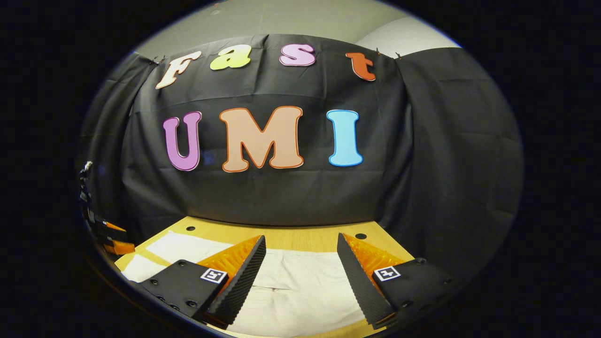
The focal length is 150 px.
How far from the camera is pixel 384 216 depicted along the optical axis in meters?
0.700

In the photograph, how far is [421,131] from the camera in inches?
21.20

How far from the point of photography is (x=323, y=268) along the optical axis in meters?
0.374

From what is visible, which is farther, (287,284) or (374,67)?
(374,67)

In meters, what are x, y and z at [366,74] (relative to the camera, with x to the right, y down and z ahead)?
(0.318, -0.541, 0.533)

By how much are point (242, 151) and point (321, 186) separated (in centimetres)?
36.8

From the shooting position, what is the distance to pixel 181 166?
0.570m

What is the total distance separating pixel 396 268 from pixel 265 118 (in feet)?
2.040

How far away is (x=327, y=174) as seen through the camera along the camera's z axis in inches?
24.52

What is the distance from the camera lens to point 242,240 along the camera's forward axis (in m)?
0.543

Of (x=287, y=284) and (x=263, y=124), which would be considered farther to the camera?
(x=263, y=124)

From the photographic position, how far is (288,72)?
1.696ft

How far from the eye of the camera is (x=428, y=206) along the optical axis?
0.502 meters

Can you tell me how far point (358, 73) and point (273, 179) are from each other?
68.7cm

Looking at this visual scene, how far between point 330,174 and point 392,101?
0.522 meters

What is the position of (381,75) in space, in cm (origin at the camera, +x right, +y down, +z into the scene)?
(40.5, -55.9, 53.6)

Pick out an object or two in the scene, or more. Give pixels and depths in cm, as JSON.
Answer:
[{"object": "white trousers", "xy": [300, 286], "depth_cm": 30.7}]
